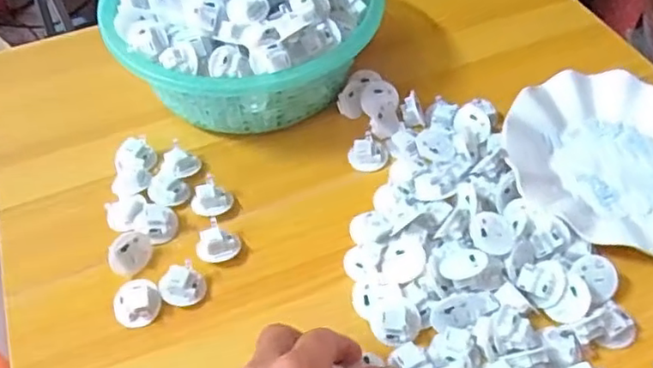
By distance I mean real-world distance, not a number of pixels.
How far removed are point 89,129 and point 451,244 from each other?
354mm

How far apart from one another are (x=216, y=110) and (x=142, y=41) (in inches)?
3.12

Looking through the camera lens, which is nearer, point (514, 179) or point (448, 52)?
point (514, 179)

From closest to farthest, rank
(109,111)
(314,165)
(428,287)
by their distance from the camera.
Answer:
(428,287), (314,165), (109,111)

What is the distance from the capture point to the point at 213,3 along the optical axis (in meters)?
0.489

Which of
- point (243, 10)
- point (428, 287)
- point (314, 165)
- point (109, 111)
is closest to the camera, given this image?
point (428, 287)

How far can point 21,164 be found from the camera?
54.0cm

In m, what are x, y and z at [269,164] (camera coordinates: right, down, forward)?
(-0.049, -0.017, 0.537)

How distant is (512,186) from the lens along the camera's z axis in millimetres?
486

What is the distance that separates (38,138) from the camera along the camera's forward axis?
0.565 meters

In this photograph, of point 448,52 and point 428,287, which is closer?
point 428,287

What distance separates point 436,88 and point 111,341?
1.174 ft

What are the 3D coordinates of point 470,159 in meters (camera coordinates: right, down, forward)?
(0.117, -0.020, 0.514)

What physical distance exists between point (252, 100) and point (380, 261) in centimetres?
16.2

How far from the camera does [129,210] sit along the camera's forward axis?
0.488 m

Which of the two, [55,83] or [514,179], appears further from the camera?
[55,83]

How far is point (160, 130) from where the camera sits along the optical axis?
60.8 cm

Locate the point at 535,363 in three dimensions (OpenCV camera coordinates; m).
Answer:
(0.130, 0.112, 0.402)

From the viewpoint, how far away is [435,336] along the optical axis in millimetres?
429

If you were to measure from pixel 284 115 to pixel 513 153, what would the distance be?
0.624 feet

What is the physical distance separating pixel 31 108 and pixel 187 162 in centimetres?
18.7

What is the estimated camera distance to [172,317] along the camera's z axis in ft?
1.459

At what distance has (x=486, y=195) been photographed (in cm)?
48.6
